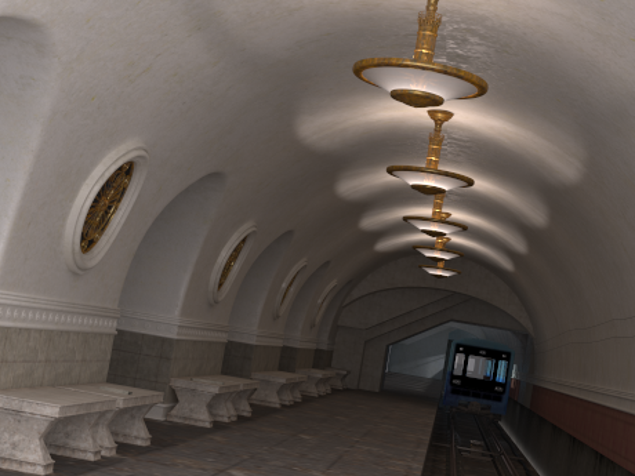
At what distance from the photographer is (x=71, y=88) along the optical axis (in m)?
8.42

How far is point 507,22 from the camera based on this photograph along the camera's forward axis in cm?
967

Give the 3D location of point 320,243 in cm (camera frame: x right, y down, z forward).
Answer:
(6, 10, 2242)

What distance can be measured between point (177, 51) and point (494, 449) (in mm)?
25705

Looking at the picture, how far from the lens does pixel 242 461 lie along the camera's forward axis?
1156 cm

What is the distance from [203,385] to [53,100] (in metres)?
6.86

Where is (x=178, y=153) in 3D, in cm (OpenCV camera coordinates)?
(-130, -79, 1149)

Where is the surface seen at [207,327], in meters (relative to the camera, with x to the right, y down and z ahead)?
(-1.46, 1.19, 16.31)

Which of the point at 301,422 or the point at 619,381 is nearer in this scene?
the point at 619,381

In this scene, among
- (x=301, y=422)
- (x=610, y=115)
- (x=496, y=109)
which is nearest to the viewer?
(x=610, y=115)

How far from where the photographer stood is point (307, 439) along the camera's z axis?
15193 mm

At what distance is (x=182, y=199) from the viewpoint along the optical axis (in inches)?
559

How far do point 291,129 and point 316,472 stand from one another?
153 inches

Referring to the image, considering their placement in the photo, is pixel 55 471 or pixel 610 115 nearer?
pixel 55 471

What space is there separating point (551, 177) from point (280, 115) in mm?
3990

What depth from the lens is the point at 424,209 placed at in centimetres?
2305

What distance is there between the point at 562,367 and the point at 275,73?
15.5 m

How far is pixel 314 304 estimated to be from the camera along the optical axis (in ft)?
89.2

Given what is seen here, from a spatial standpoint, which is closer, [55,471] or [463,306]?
[55,471]

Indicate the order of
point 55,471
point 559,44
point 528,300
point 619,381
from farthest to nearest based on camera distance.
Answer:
point 528,300
point 619,381
point 559,44
point 55,471

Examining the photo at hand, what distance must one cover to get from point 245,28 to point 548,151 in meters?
5.19

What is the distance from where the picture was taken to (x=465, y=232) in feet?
85.5

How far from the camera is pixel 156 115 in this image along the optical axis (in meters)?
10.2
